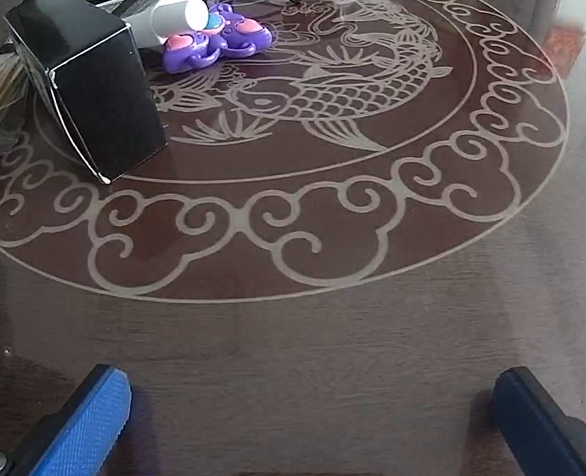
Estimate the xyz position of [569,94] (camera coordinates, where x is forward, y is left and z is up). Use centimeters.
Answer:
(19.8, -15.5, 8.2)

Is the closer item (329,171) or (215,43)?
(329,171)

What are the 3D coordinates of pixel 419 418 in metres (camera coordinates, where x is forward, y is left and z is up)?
(0.107, -0.034, -0.049)

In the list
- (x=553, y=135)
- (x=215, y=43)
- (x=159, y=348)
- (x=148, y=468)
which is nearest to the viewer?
(x=148, y=468)

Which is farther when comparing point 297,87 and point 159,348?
point 297,87

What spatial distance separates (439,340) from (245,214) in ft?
0.255

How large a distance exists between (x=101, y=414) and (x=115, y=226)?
0.077 meters

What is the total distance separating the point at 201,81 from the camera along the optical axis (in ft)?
0.668

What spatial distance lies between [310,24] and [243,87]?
76mm

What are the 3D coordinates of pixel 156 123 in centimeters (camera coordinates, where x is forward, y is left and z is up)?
(16.3, 5.4, 4.6)

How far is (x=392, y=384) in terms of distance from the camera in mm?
114

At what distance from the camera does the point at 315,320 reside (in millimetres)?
127

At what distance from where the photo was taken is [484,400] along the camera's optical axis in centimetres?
10.9

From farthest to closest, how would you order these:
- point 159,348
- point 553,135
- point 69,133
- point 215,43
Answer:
point 215,43 > point 553,135 > point 69,133 > point 159,348

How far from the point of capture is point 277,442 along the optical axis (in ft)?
0.347

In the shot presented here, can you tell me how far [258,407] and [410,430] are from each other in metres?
0.042

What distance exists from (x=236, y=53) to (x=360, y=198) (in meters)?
0.110

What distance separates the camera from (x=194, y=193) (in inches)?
6.25

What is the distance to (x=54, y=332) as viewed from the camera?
12.6 centimetres

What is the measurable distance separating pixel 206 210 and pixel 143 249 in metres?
0.027

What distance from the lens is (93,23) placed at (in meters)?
0.136

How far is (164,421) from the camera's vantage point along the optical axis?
0.359 feet

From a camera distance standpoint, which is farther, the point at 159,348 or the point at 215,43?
the point at 215,43
